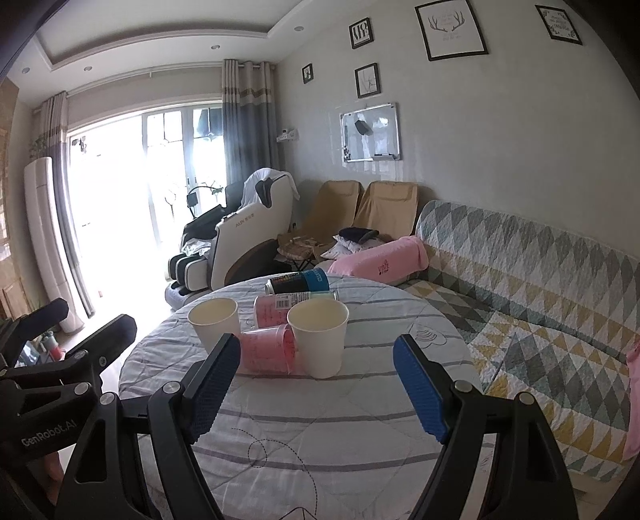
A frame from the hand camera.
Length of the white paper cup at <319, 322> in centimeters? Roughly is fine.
10
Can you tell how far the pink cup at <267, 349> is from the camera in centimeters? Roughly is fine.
28
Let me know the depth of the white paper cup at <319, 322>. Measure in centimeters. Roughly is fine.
30
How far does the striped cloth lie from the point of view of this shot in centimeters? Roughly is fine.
20
